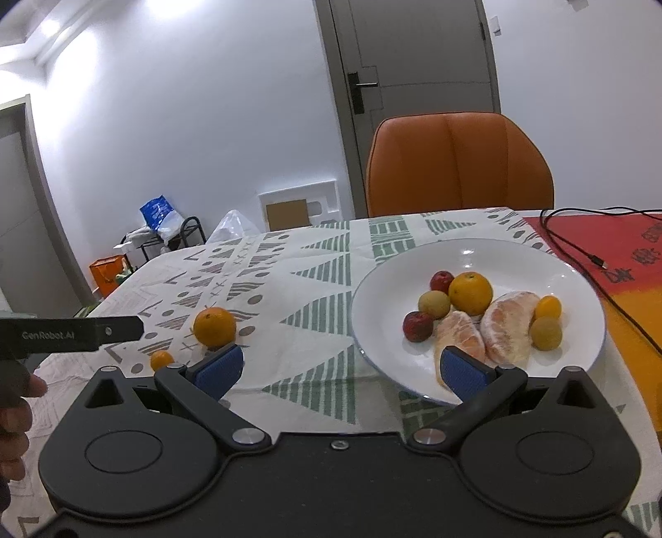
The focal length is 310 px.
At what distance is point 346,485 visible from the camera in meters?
0.044

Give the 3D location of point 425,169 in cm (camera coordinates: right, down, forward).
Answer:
(19.6, -24.2, 67.1)

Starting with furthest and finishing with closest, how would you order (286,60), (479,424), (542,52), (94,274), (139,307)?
(94,274)
(286,60)
(542,52)
(139,307)
(479,424)

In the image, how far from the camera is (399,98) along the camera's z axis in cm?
138.1

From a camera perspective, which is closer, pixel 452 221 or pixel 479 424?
pixel 479 424

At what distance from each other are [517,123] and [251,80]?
1.389 metres

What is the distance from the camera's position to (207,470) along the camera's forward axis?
4.3 cm

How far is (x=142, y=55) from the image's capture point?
1281 millimetres

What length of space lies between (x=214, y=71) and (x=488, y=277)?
5.878 ft

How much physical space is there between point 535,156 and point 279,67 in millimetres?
1354

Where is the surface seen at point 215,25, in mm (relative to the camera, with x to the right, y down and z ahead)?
(-706, -1398, 1215)

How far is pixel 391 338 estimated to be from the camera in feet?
0.773

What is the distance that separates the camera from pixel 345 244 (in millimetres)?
415

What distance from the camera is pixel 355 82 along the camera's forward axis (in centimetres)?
136.1

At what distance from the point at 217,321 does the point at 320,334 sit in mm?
98

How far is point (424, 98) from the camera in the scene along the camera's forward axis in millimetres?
1363

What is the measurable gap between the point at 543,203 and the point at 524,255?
1.614 feet

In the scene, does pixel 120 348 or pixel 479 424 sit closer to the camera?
pixel 479 424

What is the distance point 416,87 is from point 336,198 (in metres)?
0.748

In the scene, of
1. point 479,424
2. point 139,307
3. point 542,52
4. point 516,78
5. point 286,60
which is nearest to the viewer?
point 479,424

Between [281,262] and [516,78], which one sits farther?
[516,78]

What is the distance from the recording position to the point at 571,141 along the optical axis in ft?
2.607

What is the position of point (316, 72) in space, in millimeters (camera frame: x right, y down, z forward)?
(-122, -1040, 1352)
